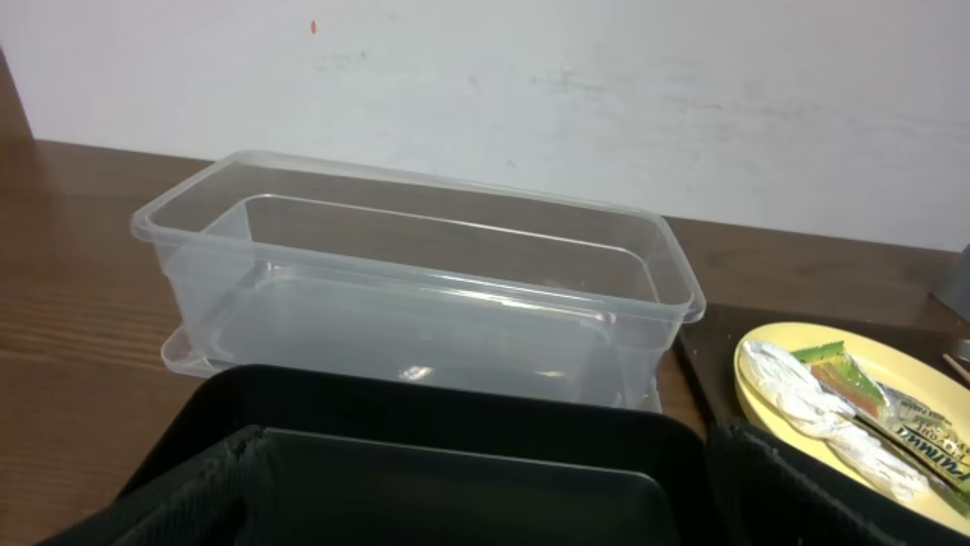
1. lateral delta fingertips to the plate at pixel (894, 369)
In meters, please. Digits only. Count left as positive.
-0.315
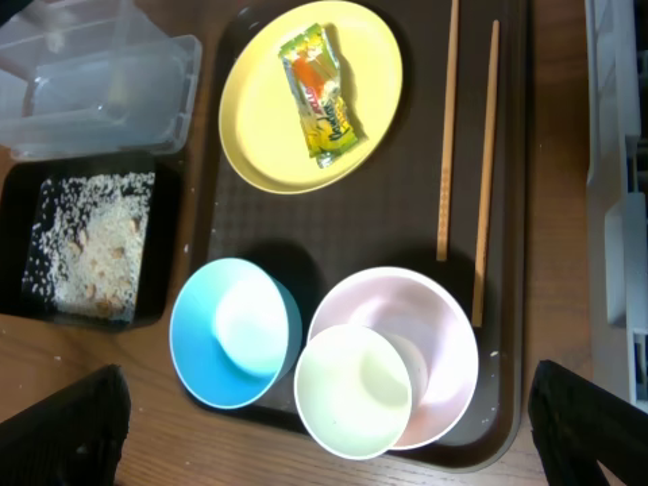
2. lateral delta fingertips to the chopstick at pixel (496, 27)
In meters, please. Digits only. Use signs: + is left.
-0.136
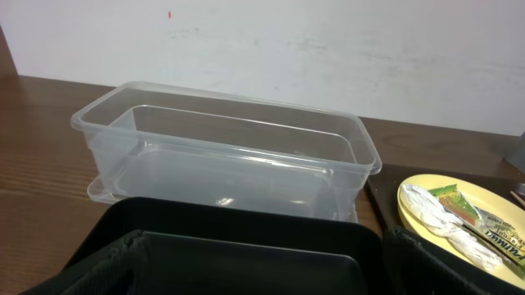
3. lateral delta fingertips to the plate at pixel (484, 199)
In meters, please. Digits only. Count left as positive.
-0.315
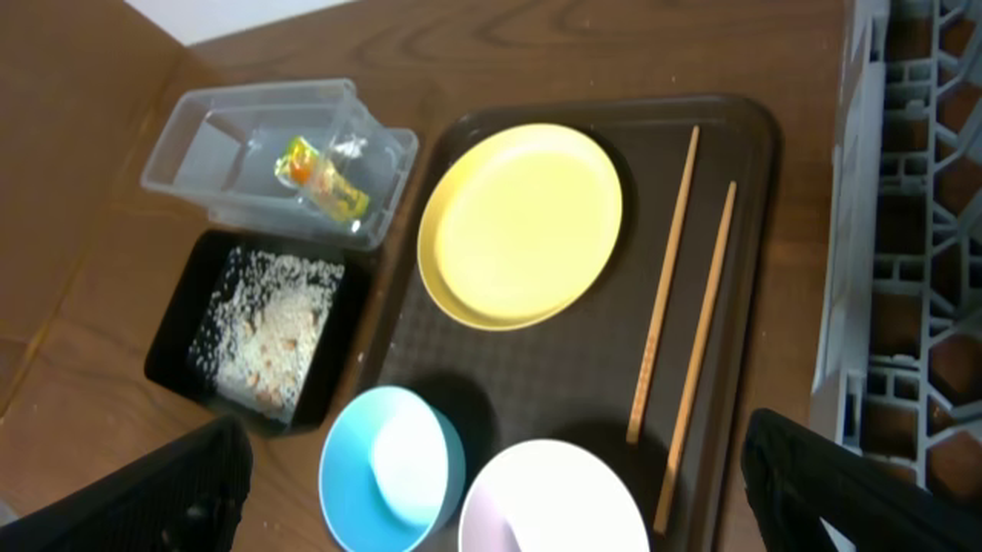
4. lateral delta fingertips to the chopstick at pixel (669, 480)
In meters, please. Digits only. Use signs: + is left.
-0.113
